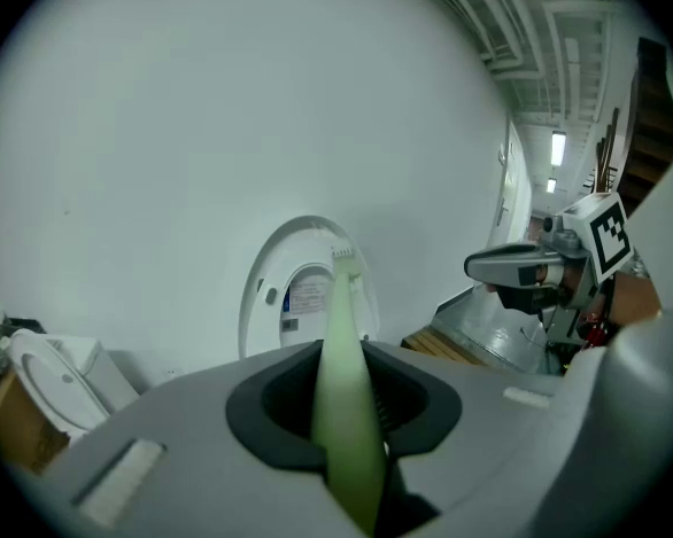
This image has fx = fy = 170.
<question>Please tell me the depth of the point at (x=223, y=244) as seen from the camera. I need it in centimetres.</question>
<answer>37.6 cm</answer>
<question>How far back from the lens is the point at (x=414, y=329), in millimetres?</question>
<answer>1112 mm</answer>
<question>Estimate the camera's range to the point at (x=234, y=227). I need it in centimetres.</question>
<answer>37.5 cm</answer>
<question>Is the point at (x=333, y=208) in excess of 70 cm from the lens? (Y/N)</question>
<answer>N</answer>
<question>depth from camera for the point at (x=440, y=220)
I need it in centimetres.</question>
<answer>78.3 cm</answer>
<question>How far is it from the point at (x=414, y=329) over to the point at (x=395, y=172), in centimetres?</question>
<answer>100.9 cm</answer>
